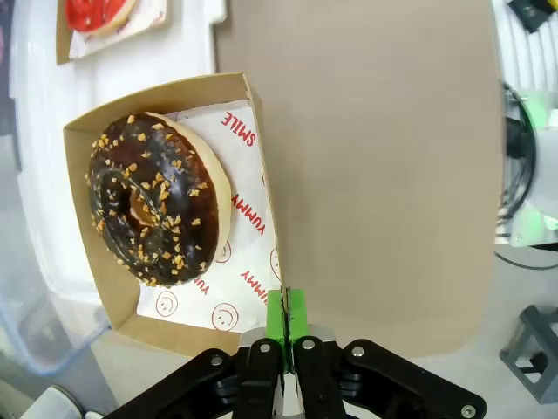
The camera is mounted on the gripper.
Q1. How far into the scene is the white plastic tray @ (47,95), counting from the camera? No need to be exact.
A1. 29 centimetres

